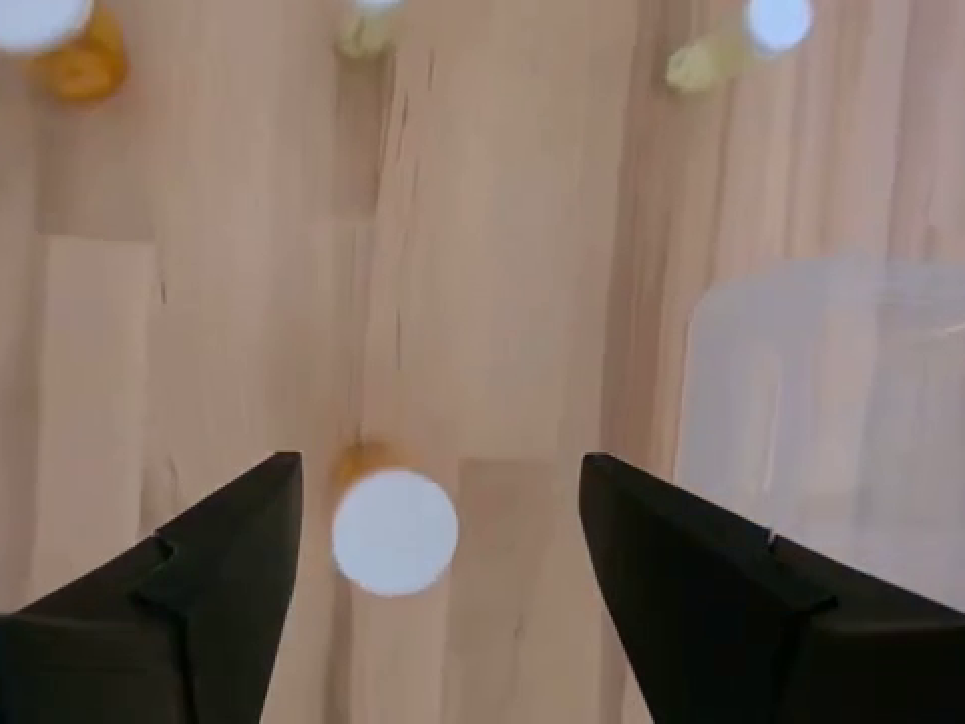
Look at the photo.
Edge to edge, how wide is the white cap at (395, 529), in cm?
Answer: About 4.4 centimeters.
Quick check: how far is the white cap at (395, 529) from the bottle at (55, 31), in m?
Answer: Just about 0.194 meters.
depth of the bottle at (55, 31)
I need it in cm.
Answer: The camera is 20.0 centimeters from the bottle at (55, 31).
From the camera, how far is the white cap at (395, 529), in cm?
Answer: That's 22.8 centimeters.
